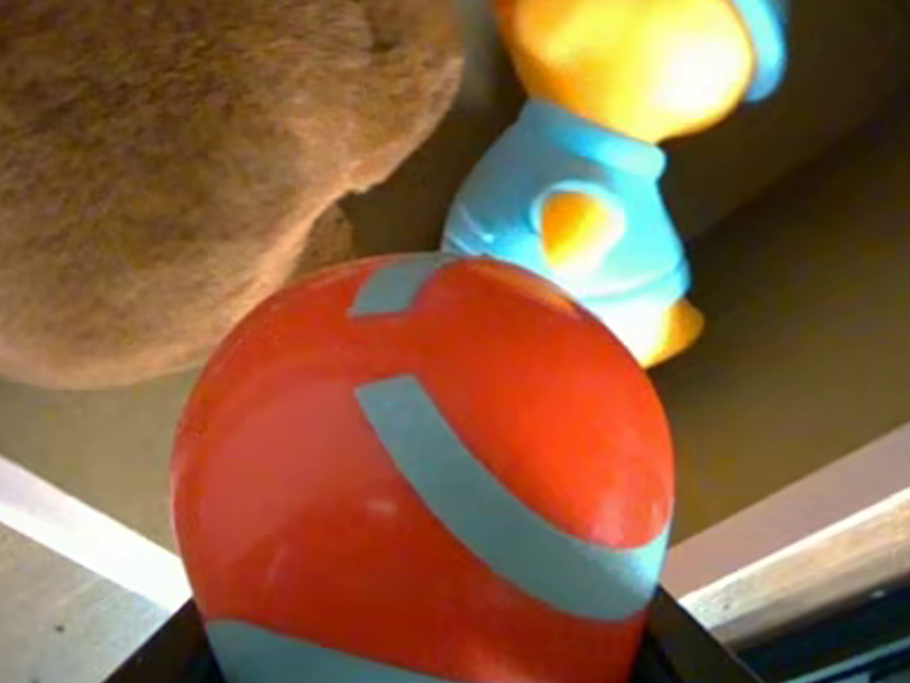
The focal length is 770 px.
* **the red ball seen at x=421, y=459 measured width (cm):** 4.9
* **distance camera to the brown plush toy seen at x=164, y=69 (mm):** 119
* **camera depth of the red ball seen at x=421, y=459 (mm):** 66
